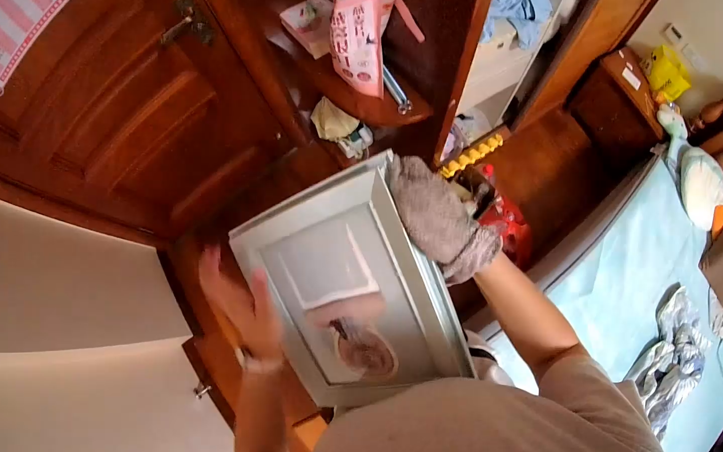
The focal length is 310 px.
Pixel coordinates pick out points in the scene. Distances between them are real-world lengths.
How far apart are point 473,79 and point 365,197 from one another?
2.456 feet

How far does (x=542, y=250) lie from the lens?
1.11m

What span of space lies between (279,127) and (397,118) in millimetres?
756

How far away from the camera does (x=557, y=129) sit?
1552 millimetres

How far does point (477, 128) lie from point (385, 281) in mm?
1275

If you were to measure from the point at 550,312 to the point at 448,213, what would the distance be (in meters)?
0.17

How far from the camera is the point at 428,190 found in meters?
0.29

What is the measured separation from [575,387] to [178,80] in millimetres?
1135

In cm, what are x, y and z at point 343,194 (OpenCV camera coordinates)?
(-2.0, -3.6, 34.5)

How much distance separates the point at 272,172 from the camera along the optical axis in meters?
1.62

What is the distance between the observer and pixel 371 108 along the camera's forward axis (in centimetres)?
73.4

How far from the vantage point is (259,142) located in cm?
133.0

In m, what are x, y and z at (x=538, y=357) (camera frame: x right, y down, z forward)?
(0.205, 0.153, 0.291)

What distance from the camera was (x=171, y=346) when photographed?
1162 mm

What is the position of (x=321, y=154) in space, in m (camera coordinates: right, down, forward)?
(-0.223, -0.394, 1.649)

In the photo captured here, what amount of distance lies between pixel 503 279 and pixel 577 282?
72.6cm

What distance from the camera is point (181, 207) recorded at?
1.39m

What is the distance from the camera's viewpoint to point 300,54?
0.80 metres
